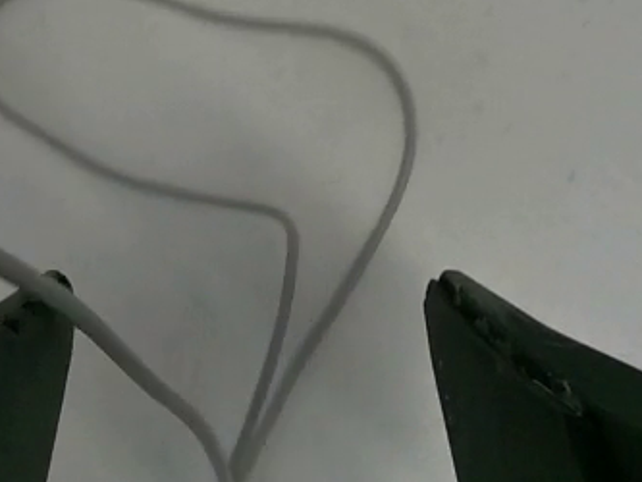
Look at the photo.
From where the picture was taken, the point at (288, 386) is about 12 in away.
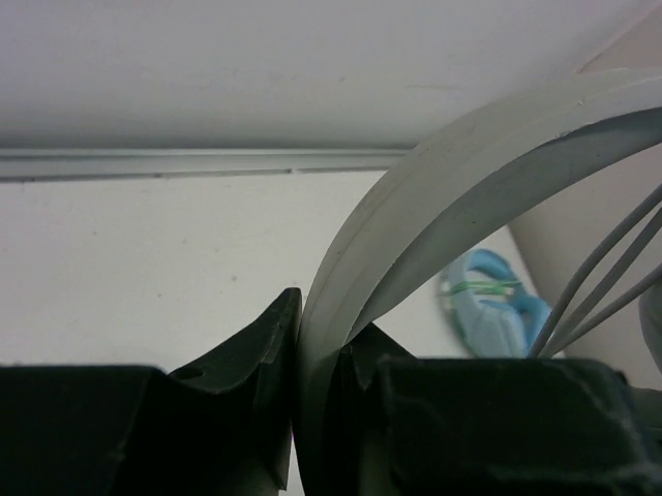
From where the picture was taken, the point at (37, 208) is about 19 in away.
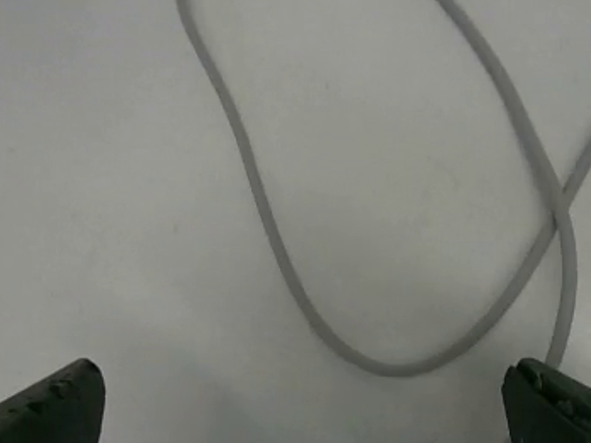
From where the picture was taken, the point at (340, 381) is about 8 in away.
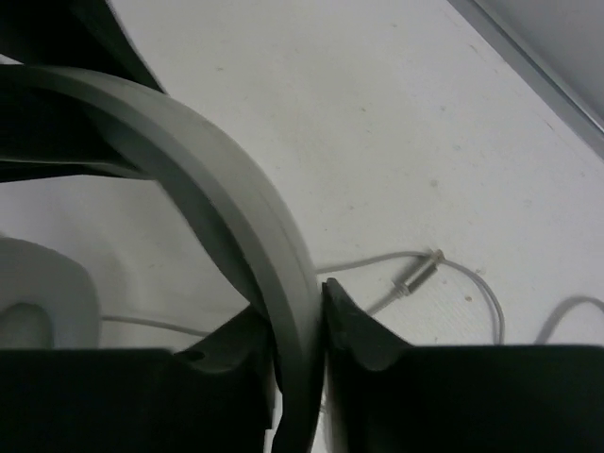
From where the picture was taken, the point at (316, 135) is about 14 in away.
